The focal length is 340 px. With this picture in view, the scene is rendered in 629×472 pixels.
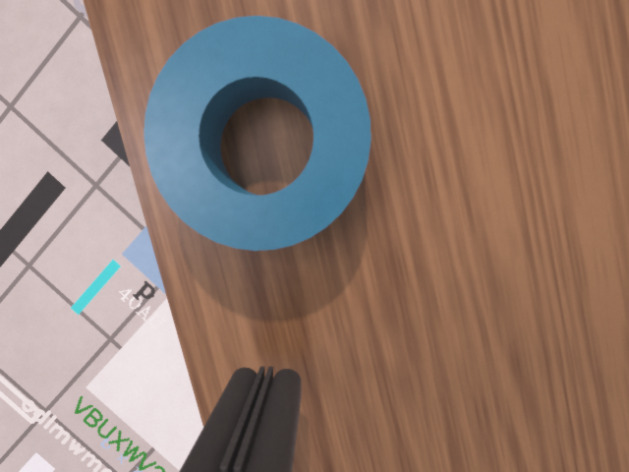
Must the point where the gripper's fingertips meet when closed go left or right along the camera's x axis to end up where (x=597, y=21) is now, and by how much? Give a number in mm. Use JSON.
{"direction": "right", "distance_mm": 101}

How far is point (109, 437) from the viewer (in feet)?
0.418

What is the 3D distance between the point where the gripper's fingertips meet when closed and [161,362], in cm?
4.4

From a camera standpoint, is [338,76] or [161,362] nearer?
[338,76]

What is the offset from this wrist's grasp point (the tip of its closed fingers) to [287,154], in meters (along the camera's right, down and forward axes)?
(0.006, -0.073, 0.008)

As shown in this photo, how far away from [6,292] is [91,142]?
63mm

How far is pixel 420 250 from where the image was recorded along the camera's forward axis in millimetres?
115

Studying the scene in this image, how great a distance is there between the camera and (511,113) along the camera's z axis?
109 millimetres

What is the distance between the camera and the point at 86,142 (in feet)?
0.382

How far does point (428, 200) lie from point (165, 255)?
91 mm

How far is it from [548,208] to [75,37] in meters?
0.165

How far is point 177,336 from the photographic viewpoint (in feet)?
0.400

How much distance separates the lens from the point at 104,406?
126 millimetres

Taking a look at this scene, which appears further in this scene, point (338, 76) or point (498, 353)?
point (498, 353)

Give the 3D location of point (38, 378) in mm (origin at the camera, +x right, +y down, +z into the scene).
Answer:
(-101, 52, 126)

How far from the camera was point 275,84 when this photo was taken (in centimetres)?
9.6

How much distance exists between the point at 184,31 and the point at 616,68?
0.447ft

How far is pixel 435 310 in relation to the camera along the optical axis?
0.116 meters

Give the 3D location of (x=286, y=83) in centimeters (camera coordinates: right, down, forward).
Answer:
(-0.8, -4.1, 9.3)

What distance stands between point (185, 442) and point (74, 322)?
0.059 m

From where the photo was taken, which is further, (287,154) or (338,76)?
(287,154)

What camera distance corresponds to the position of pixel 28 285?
0.123 metres

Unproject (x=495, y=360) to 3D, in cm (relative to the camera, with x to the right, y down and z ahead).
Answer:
(6.2, 4.2, 11.7)

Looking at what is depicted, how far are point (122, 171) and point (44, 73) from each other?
4.1 centimetres
